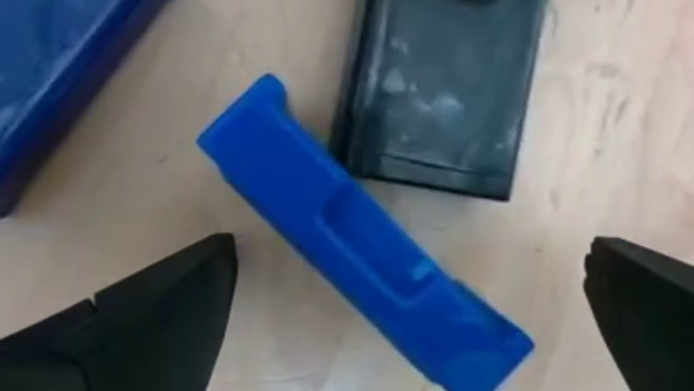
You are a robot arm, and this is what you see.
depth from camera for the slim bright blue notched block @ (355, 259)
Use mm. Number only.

85

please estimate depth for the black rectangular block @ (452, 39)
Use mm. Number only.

99

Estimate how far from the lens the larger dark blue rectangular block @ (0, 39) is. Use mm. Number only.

90

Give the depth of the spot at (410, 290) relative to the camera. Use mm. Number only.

86

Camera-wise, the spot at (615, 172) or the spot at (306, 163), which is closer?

spot at (306, 163)

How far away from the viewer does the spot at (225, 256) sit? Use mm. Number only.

101

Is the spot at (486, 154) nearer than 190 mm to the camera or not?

yes

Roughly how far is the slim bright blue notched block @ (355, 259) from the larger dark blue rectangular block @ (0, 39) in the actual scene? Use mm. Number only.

72

